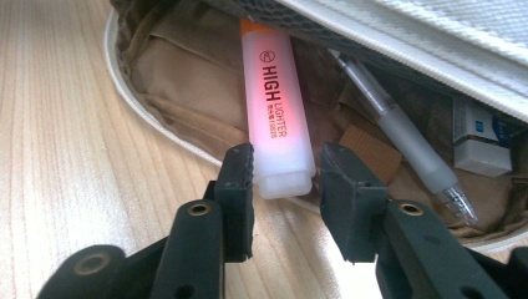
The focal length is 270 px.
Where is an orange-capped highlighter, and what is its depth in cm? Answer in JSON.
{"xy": [279, 138], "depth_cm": 9.3}
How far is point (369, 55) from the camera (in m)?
0.091
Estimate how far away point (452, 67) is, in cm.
6.7
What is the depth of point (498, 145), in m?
0.117
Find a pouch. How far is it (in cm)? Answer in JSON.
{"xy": [173, 46], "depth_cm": 14.2}
